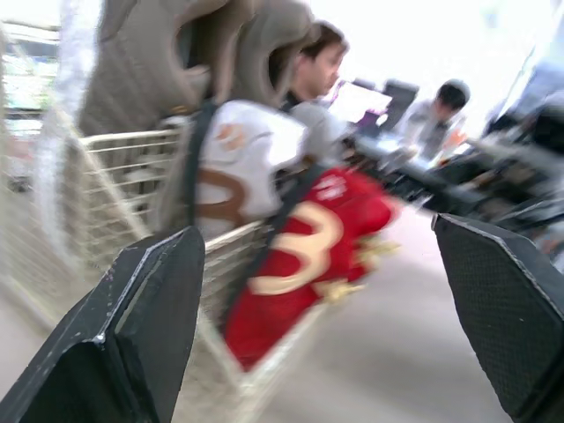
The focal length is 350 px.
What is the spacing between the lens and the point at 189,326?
85 millimetres

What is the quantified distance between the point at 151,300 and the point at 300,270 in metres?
0.148

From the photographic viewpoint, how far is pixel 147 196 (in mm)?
213

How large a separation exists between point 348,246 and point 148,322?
6.38 inches

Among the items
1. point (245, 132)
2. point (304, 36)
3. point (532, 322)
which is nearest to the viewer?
point (532, 322)

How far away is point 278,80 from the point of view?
309 mm

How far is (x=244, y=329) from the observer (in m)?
0.215

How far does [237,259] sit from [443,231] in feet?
0.459

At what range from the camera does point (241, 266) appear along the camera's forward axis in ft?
0.702

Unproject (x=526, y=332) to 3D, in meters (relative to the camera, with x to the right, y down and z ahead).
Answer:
(0.044, 0.023, 0.062)

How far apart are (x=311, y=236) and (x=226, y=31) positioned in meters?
0.141

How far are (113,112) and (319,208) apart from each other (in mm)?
133

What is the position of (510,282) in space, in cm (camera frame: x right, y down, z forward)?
(4.4, 1.4, 6.7)

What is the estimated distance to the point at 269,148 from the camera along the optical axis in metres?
0.195

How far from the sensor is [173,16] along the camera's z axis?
179mm

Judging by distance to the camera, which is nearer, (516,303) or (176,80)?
(516,303)

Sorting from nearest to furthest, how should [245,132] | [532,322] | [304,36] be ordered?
[532,322] < [245,132] < [304,36]

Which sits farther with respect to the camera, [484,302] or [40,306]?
[40,306]

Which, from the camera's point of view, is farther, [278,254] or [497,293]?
[278,254]

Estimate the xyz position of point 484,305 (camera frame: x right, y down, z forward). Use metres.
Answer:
(0.044, 0.021, 0.076)

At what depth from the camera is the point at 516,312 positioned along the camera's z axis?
0.065 m

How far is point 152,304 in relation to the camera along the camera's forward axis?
0.204 feet

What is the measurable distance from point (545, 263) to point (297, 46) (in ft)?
0.888
